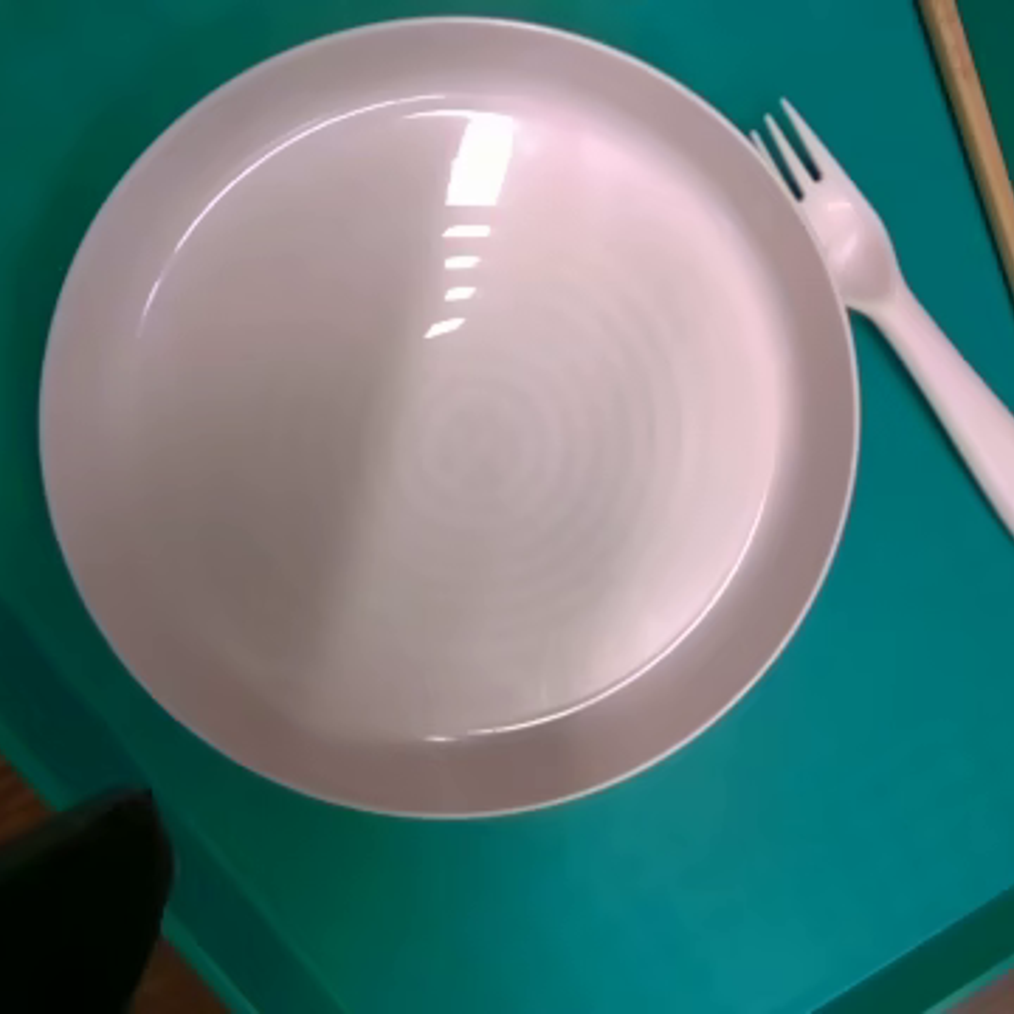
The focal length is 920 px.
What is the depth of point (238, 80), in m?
0.18
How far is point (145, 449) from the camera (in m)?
0.20
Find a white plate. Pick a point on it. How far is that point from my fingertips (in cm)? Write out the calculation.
Where the fingertips would meet: at (596, 833), depth ≈ 9.5 cm
White plate: at (449, 395), depth ≈ 22.3 cm
Ahead = object depth - fingertip depth = 22.3 - 9.5 = 12.8 cm
Right of the fingertips ≈ -3.7 cm
Down from the fingertips ≈ -6.1 cm
Total distance = √(ahead² + right² + down²) = √(12.8² + (-3.7)² + (-6.1)²) = 14.7 cm
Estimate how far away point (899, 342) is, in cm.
24.0
